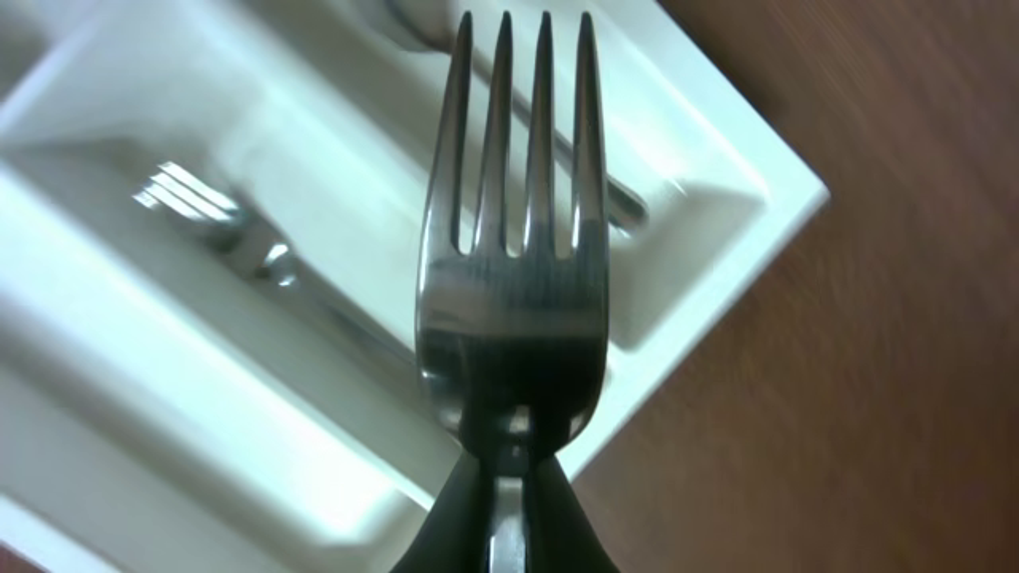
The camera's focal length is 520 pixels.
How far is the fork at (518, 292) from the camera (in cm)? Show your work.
Physical size ≈ 2.8 cm
Opposite edges: (417, 292), (607, 292)
Apparent size = 607 - 417 = 190 px
Distance from the camera = focal length × physical size / apparent size = 520 × 2.8 / 190 = 7.7 cm
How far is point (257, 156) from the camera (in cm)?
24.2
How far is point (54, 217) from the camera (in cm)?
19.3
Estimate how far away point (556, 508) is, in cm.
6.9
